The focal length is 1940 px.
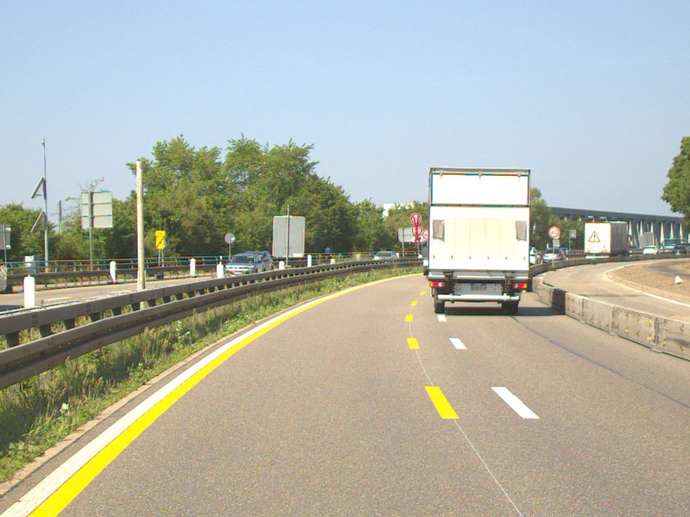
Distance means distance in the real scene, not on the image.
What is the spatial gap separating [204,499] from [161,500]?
0.27 m

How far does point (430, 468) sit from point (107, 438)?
337 cm

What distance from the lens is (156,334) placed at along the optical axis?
2552 cm

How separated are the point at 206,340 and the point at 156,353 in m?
4.09

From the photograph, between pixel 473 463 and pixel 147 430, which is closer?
pixel 473 463

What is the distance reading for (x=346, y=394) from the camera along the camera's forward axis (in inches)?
833

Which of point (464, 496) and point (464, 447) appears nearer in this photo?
point (464, 496)

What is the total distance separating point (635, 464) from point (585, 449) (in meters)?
1.02

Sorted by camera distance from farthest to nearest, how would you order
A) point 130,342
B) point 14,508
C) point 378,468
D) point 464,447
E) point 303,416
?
point 130,342 > point 303,416 > point 464,447 > point 378,468 > point 14,508

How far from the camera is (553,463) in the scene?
566 inches

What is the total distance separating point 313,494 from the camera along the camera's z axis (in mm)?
12297

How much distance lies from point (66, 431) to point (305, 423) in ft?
9.54

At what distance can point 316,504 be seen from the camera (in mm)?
11811

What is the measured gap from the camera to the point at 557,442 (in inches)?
611

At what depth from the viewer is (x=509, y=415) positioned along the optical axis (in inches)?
724

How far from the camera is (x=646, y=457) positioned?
581 inches

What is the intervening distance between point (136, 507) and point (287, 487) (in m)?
1.36

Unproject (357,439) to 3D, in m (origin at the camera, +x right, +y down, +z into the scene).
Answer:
(0.10, 1.48, 15.87)

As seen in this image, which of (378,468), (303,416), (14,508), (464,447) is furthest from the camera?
(303,416)

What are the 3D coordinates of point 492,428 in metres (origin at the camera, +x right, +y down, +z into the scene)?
(1.31, 1.50, 17.23)

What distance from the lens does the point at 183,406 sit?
63.7ft

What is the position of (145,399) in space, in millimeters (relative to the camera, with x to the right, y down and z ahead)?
(-2071, 1456, 20115)

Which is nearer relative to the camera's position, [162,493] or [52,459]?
[162,493]
